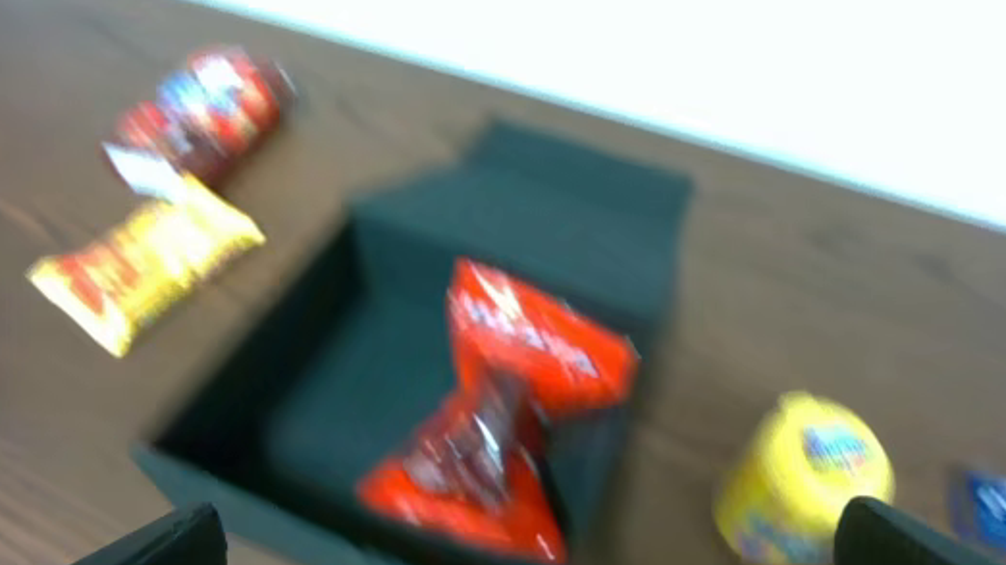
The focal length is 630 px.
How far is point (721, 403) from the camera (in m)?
0.41
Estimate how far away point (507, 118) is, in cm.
58.2
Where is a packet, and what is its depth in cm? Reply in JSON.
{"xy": [546, 363], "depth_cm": 33.7}
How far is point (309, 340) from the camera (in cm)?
38.1
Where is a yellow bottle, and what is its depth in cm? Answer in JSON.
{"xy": [816, 465], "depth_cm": 27.9}
